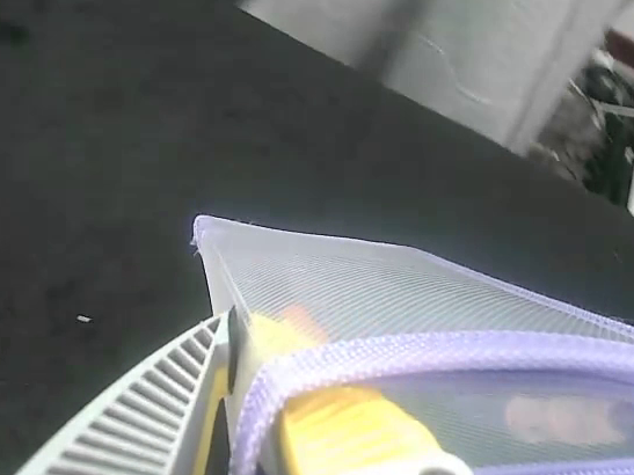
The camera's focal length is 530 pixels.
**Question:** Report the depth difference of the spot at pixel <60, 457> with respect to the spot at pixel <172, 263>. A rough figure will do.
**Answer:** -8 inches

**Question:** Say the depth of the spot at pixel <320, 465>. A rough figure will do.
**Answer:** 3 inches

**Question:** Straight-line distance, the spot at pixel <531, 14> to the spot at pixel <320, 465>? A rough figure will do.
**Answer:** 17 inches

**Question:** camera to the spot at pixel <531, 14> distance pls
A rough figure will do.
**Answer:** 17 inches

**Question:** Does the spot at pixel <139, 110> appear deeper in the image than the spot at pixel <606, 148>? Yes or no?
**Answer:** no

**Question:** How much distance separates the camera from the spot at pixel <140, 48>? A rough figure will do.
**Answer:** 13 inches

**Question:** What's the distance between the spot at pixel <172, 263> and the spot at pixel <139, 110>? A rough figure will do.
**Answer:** 4 inches

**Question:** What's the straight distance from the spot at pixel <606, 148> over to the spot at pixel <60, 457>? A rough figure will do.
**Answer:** 44 inches

